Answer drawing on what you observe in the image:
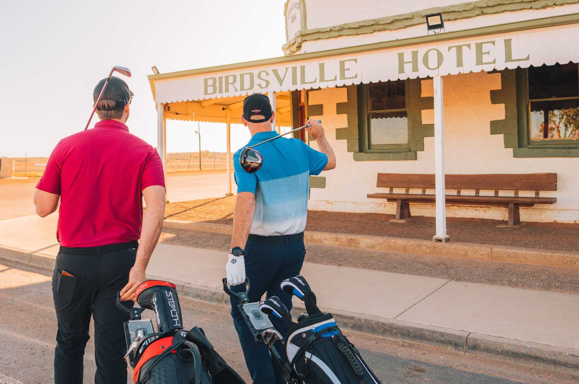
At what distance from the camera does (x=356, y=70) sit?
335 inches

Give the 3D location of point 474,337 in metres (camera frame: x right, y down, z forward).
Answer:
(1.54, 1.22, 4.43)

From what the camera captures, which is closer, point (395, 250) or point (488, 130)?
point (395, 250)

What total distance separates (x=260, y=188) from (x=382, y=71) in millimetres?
5650

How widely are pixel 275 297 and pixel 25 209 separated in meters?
15.0

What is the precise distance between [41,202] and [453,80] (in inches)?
347

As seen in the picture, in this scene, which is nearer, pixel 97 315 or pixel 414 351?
pixel 97 315

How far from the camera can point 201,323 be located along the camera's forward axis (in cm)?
534

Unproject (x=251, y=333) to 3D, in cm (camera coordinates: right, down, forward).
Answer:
(-23, 85, 320)

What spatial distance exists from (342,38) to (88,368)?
929 centimetres

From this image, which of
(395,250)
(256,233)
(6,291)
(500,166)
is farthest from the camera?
(500,166)

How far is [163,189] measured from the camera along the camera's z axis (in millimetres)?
2744

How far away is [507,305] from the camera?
525cm

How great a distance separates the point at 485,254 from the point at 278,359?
5.61 m

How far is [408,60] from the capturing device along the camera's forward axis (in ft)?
26.2

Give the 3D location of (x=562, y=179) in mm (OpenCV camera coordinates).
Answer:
(4702, -215, 9059)

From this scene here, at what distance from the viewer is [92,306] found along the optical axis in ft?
9.13

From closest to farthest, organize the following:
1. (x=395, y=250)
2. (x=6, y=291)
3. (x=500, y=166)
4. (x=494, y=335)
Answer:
(x=494, y=335) < (x=6, y=291) < (x=395, y=250) < (x=500, y=166)

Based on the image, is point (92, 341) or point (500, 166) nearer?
point (92, 341)

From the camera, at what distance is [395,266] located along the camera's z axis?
722 centimetres

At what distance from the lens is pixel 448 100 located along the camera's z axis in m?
10.1

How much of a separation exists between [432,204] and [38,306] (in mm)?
7068

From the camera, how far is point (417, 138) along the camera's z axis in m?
10.5
